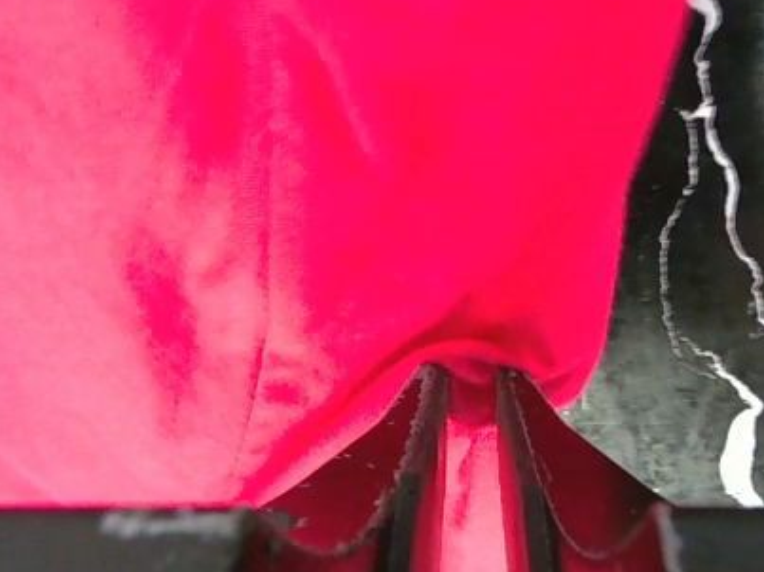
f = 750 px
Prompt: Approach-axis distance from fingertips to the crimson cloth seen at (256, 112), please. Measure in cm. Just the number.
Response: 2.4

Prompt: Left or right: which way must the jaws travel to line up with the crimson cloth?
Response: left

